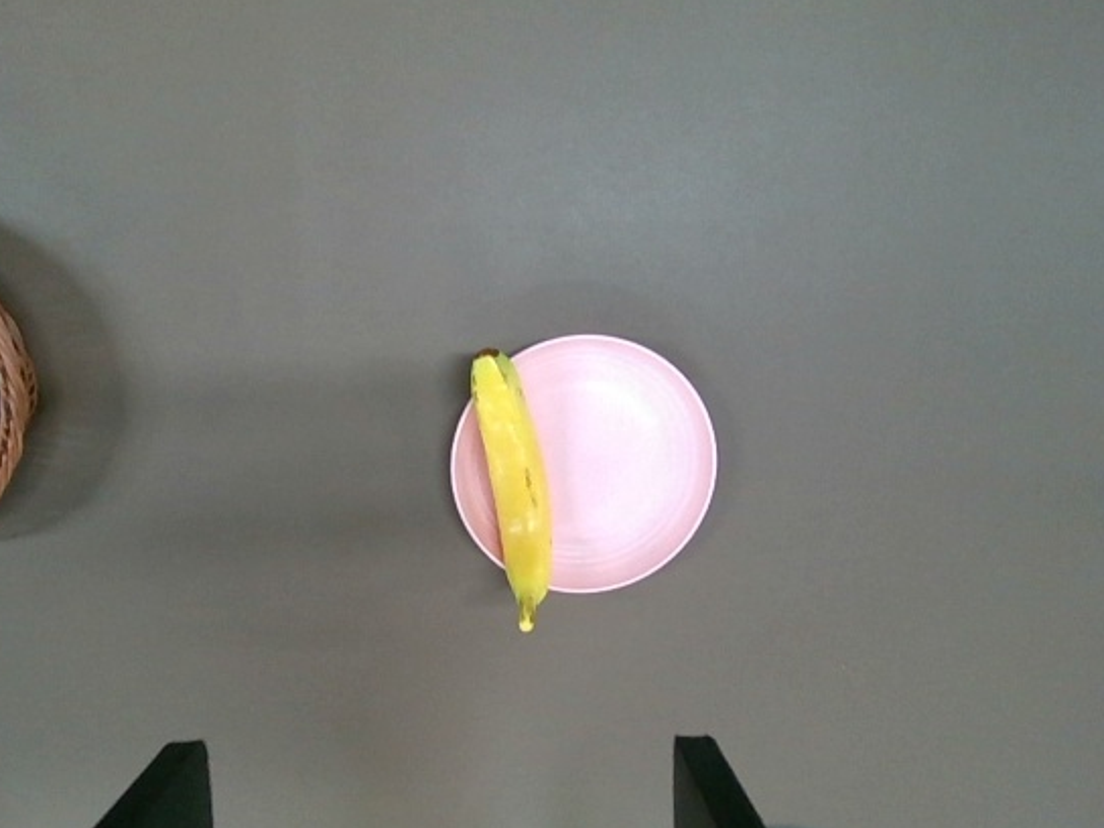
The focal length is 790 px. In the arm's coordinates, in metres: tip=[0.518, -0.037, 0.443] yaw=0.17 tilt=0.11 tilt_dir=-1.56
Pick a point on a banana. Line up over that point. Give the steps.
Banana: pixel (514, 486)
Spot straight below the gripper: (482, 425)
Offset right in the image ≈ 0.022 m
Offset up in the image ≈ -0.042 m
Image right, in the arm's axes = (cos(yaw), sin(yaw)) = (cos(0.17), sin(0.17)) = (0.986, 0.169)
Image up, in the arm's axes = (-sin(yaw), cos(yaw)) = (-0.169, 0.986)
Move = offset right * image right + offset up * image up = 0.022 * (0.986, 0.169) + (-0.042) * (-0.169, 0.986) = (0.029, -0.038) m
Target = tip + move = (0.518, -0.037) + (0.029, -0.038) = (0.547, -0.075) m
Length of the move = sqrt(0.029^2 + (-0.038)^2) = 0.048 m
Already lined up (within 0.02 m)? 0.048 >= 0.02, so no
